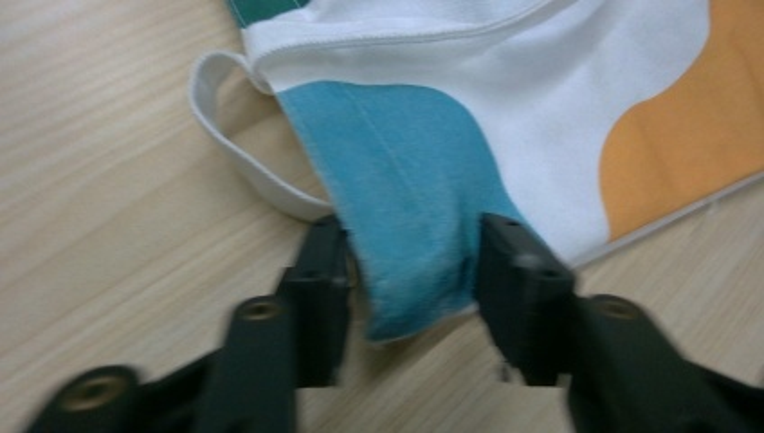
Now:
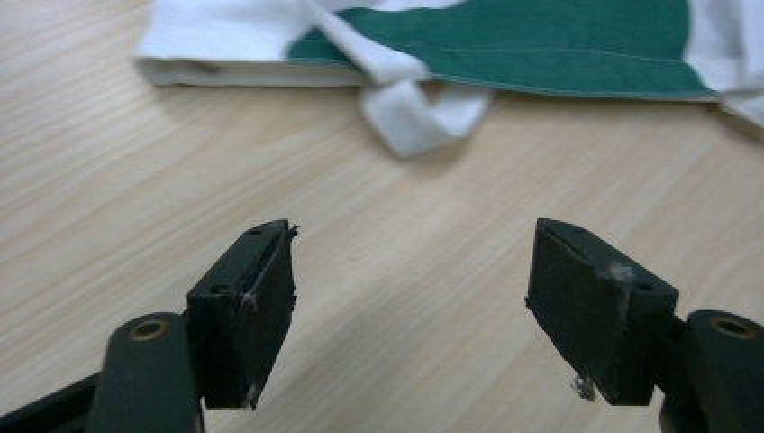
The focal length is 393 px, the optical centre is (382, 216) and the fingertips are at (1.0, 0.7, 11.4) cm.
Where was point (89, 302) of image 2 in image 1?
[83, 355]
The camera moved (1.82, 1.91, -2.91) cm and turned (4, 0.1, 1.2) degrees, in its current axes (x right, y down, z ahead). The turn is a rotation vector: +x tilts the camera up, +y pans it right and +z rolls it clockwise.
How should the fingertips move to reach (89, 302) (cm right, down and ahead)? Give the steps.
Match in image 1: (83, 355)
Lens distortion: small
Corrected for the turn = (83, 355) rotated by (-4, -0.1, -1.2) degrees = (77, 393)
Disparity in y = 393 - 302 = 91 px
Pixels from centre = 393 - 216 = 177 px
Depth = (focal length * move down - pixels from centre * move ahead) / disparity = (393 * 1.91 - 177 * (-2.91)) / 91 = (750.63 - (-515.07)) / 91 = 1265.7 / 91 = 13.9 cm
Right of the camera: about -10.5 cm
Down from the camera: about 3.1 cm
Offset = (right, down, depth) - fingertips = (-10.5, 3.1, 13.9) - (1.0, 0.7, 11.4) = (-11.5, 2.4, 2.5) cm
Would closing now pinch that exact spot? no
